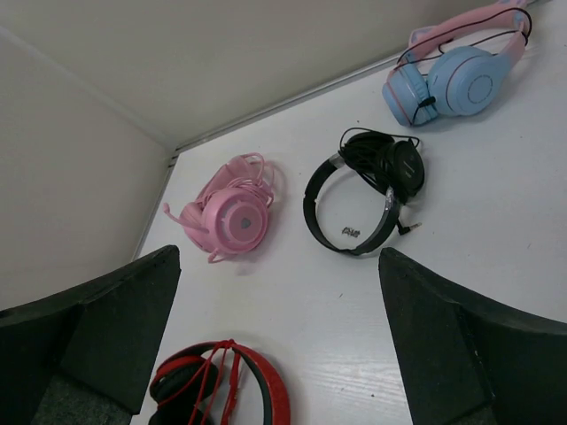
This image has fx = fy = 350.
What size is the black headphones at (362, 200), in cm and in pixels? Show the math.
True size ≈ 16.2 cm
Edges: (353, 254), (375, 131)
Size in the image = √((375 − 353)² + (254 − 131)²) = 125 px
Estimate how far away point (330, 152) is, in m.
0.579
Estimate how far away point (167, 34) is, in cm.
67.2
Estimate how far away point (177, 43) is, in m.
0.687
